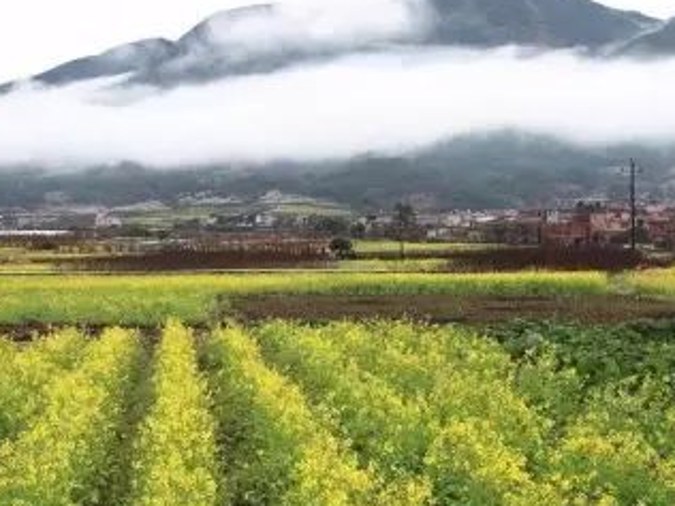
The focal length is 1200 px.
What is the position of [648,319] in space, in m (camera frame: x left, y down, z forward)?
(-10.74, 2.31, 42.17)

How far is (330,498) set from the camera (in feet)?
38.3

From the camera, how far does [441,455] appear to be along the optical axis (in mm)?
15112

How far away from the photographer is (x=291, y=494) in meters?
13.0

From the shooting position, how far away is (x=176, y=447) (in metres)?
15.1

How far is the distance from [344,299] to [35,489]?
40.2m

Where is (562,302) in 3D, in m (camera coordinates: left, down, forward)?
(-9.63, 2.12, 52.05)

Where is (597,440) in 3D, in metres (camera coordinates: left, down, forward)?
(-3.25, 2.36, 15.16)

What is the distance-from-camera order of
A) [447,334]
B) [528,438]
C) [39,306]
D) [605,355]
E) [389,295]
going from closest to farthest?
[528,438] < [605,355] < [447,334] < [39,306] < [389,295]

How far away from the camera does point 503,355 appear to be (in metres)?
27.3

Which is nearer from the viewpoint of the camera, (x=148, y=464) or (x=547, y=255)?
(x=148, y=464)

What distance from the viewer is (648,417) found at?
60.2 feet

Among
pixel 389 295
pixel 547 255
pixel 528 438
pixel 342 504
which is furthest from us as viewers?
pixel 547 255

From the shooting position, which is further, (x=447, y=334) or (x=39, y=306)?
(x=39, y=306)

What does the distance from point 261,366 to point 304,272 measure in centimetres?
4894

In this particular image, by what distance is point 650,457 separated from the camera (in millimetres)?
15398

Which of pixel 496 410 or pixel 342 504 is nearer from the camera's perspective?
pixel 342 504

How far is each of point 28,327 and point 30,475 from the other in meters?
31.3

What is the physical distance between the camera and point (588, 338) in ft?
105

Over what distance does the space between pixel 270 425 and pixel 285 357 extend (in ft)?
37.0

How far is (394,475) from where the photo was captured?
15.9m

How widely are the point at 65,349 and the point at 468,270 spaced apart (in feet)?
146

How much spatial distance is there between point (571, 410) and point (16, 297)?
3309 cm
